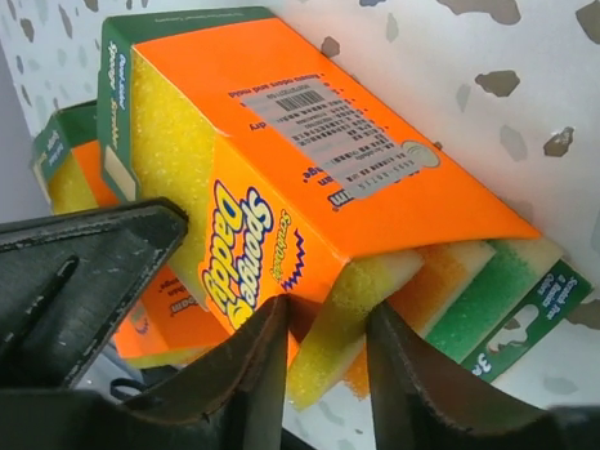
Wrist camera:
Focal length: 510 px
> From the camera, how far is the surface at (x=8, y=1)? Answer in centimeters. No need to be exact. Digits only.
40
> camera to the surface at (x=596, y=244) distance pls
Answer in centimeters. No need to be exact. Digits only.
14
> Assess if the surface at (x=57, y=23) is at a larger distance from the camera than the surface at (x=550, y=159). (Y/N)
Y.
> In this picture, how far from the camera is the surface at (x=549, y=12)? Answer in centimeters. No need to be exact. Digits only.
13
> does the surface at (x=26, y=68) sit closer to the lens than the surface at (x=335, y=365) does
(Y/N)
N.
